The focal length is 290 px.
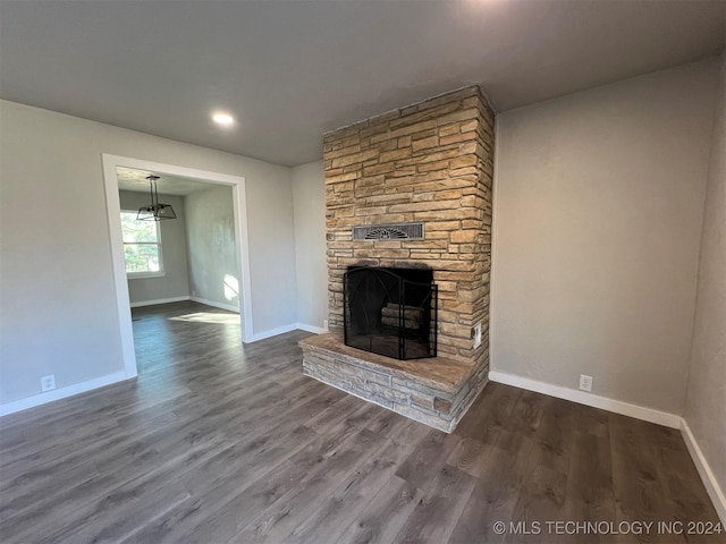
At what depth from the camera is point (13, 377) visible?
92.5 inches

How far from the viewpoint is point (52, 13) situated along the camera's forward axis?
4.62 ft

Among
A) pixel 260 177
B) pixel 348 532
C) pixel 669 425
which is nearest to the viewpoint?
pixel 348 532

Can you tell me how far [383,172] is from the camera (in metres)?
2.62

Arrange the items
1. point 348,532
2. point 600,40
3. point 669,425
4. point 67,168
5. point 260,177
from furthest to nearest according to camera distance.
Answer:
point 260,177
point 67,168
point 669,425
point 600,40
point 348,532

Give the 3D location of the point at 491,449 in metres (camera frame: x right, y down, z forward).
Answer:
(0.83, 1.14, 1.88)

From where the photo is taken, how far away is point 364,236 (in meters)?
2.80

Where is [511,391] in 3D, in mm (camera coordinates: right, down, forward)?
(1311, 1060, 2580)

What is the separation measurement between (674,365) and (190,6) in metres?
3.60

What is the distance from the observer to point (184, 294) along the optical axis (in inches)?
280

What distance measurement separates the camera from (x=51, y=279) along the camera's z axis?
8.22ft

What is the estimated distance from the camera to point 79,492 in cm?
160

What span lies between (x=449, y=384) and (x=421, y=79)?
214 cm

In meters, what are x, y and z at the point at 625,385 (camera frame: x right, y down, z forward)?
(1.97, 0.86, 2.19)

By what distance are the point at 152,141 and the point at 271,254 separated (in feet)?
6.05

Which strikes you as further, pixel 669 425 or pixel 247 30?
pixel 669 425

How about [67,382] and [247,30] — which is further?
[67,382]

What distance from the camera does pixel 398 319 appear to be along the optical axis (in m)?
2.61

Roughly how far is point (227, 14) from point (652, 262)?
302 cm

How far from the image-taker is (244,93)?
2.21 m

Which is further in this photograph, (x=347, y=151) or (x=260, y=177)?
(x=260, y=177)

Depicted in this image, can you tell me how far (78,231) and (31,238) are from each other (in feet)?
0.98

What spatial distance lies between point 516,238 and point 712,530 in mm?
1943
